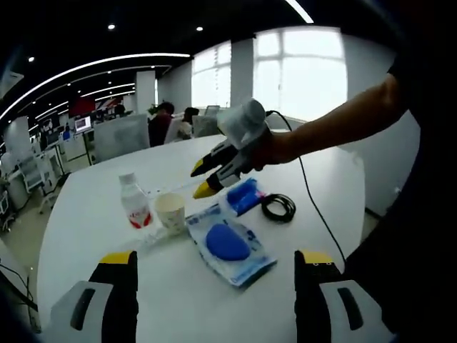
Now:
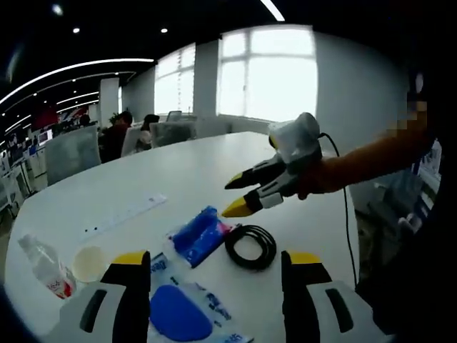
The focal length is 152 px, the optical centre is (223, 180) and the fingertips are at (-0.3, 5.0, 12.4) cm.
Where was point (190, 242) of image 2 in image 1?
[237, 200]
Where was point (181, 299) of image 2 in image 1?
[229, 232]
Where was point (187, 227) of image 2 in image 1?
[235, 190]
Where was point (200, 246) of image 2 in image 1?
[244, 203]
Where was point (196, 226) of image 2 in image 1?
[241, 190]
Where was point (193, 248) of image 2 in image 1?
[239, 203]
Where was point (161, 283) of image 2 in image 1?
[215, 222]
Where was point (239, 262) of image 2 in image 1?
[270, 216]
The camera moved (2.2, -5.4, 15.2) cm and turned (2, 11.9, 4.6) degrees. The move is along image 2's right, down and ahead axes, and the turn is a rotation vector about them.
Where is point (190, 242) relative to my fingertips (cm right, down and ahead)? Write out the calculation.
Same point in image 1: (237, 200)
Lens distortion: too large to triangulate
Depth by eye ~ 28.4 cm
Right of the camera ~ -6.5 cm
Down from the camera ~ 12.4 cm
From the fingertips = (right, down, depth) - fingertips = (-6.5, 12.4, 28.4) - (-0.3, 5.0, 12.4) = (-6.2, 7.4, 16.0) cm
Would closing now pinch that exact spot? no
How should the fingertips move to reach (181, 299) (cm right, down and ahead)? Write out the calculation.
Same point in image 1: (229, 232)
Lens distortion: too large to triangulate
Depth by eye ~ 18.1 cm
Right of the camera ~ -6.7 cm
Down from the camera ~ 18.8 cm
From the fingertips = (right, down, depth) - fingertips = (-6.7, 18.8, 18.1) - (-0.3, 5.0, 12.4) = (-6.4, 13.8, 5.7) cm
Would closing now pinch that exact spot? no
